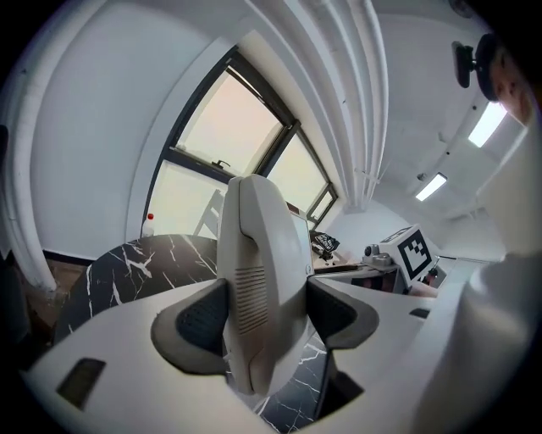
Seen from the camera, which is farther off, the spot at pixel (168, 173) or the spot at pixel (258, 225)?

spot at pixel (168, 173)

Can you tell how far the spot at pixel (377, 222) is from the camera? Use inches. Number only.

136.9

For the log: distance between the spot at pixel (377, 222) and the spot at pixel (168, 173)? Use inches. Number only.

201.1

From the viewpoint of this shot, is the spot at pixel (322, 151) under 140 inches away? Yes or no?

Yes

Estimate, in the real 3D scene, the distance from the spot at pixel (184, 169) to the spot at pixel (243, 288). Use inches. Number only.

43.6

